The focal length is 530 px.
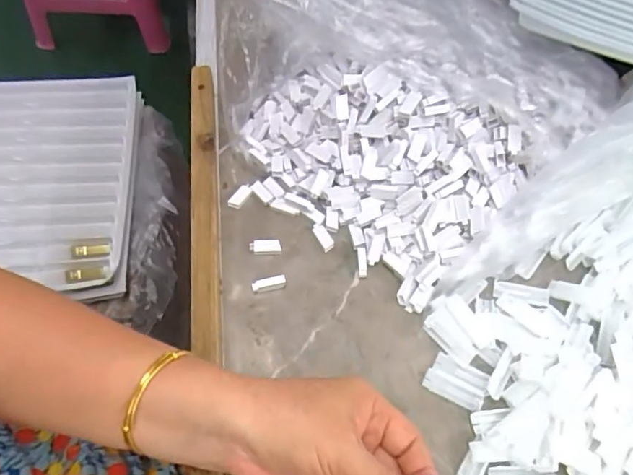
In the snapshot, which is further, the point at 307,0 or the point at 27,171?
the point at 27,171

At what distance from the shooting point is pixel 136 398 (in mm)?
281

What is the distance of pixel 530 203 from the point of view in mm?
385

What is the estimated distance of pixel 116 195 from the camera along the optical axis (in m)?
0.649

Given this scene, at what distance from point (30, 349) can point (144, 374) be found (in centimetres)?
6.7

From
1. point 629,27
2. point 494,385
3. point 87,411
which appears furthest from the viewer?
point 629,27

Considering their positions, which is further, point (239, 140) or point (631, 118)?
point (239, 140)

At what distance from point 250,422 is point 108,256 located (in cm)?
39.5

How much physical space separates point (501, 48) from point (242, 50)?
0.220 meters

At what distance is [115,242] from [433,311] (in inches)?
15.28

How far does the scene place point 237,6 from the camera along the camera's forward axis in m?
0.438

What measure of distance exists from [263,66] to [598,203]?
0.290m

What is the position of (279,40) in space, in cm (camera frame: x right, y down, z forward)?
(-3.2, -17.0, 45.7)

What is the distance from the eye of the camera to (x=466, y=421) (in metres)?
0.365

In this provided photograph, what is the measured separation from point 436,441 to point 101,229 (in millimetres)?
447

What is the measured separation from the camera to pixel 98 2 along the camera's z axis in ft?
4.667

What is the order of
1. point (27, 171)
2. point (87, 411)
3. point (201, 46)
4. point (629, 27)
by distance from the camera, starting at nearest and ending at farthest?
point (87, 411)
point (629, 27)
point (201, 46)
point (27, 171)

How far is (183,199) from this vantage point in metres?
0.694

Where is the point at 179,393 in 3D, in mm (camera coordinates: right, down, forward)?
(-71, 81, 278)

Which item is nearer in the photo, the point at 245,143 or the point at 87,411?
the point at 87,411

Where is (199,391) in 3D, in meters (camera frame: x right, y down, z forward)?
(-0.061, 0.080, 0.277)

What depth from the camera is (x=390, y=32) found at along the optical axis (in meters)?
0.443

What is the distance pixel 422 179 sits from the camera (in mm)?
422
